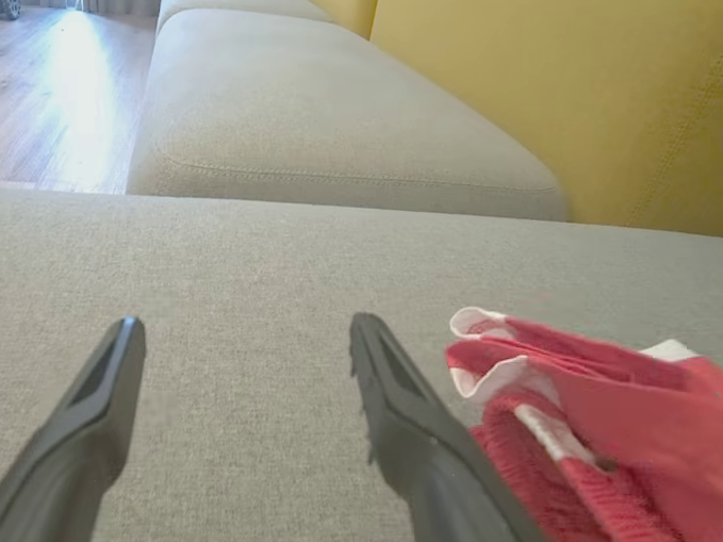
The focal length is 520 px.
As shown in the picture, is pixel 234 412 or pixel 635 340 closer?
pixel 234 412

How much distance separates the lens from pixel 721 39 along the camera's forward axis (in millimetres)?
637

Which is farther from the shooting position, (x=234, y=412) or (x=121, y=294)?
(x=121, y=294)

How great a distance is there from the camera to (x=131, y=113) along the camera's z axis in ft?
5.40

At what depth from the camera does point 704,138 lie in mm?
677

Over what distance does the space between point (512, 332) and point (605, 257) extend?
0.28 meters

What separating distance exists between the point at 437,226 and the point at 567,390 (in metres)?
0.28

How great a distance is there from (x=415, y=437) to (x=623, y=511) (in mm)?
116

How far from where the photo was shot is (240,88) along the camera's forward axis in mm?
733

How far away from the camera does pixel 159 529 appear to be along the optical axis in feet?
0.57

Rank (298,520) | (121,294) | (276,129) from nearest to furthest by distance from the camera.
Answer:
1. (298,520)
2. (121,294)
3. (276,129)

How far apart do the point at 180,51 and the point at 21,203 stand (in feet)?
2.27

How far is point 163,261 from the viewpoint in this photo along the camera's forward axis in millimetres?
314

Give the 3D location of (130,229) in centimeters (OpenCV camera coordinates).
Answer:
(-16.3, -3.0, 34.8)

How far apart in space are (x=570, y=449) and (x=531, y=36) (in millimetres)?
865

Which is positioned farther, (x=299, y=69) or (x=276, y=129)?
(x=299, y=69)

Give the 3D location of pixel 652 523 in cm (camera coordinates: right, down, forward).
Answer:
(8.1, 7.2, 16.2)

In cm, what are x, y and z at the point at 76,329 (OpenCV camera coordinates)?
(-14.6, 3.0, 24.4)

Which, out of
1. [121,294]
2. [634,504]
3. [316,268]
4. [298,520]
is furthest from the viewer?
[316,268]

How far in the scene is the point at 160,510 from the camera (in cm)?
18.1

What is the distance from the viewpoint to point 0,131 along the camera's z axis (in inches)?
51.76

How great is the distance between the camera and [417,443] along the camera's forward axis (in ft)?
0.26

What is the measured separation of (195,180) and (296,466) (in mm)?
428
